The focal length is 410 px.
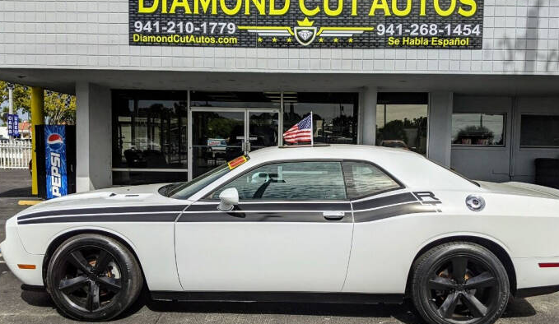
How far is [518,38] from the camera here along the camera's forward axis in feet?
26.9

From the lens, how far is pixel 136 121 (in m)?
12.0

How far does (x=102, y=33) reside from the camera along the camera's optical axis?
8.63 m

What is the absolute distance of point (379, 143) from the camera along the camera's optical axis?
37.5 feet

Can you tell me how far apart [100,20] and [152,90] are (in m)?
3.43

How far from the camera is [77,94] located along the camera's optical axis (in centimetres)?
1026

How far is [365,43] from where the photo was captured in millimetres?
8489

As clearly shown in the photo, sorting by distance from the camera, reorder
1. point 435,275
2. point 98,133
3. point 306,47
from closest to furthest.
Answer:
point 435,275, point 306,47, point 98,133

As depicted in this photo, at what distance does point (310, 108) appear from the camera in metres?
11.7

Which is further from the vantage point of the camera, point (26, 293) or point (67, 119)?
point (67, 119)

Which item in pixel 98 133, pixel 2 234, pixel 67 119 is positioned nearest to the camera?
pixel 2 234

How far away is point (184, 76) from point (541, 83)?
327 inches

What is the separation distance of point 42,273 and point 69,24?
6669 mm

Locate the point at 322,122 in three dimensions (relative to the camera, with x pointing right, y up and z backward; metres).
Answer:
(1.22, 1.12, -11.76)

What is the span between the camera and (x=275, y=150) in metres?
3.94

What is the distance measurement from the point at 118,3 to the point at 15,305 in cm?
655

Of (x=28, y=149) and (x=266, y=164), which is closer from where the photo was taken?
(x=266, y=164)

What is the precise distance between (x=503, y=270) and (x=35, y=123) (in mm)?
11050

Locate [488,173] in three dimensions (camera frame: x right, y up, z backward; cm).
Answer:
(619, -35, -1201)

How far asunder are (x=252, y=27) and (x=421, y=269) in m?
6.68

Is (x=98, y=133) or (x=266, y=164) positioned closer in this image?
(x=266, y=164)

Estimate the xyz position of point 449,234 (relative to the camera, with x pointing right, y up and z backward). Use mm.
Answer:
(1369, -585, -3277)

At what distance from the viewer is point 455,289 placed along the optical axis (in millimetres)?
3269
